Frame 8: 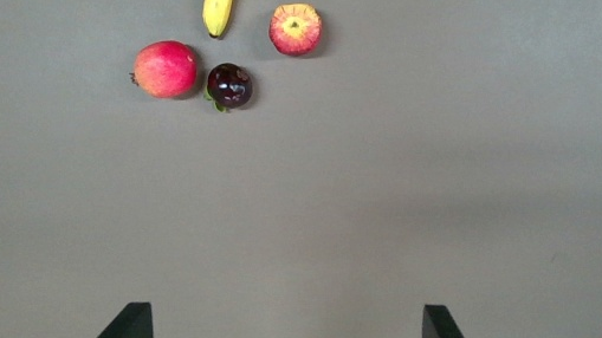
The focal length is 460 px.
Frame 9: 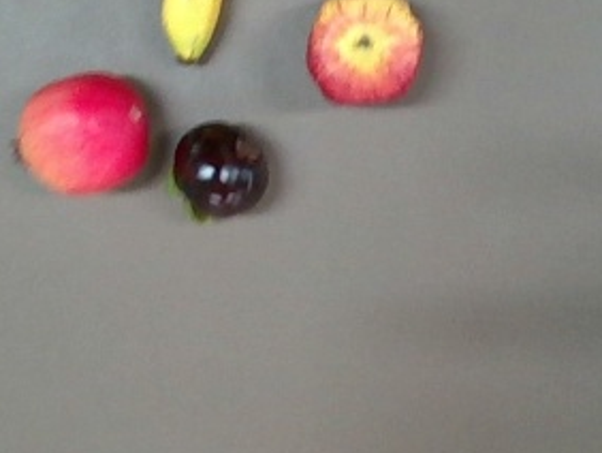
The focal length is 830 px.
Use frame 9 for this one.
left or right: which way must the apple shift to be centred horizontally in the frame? right
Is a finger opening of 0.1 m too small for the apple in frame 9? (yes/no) no
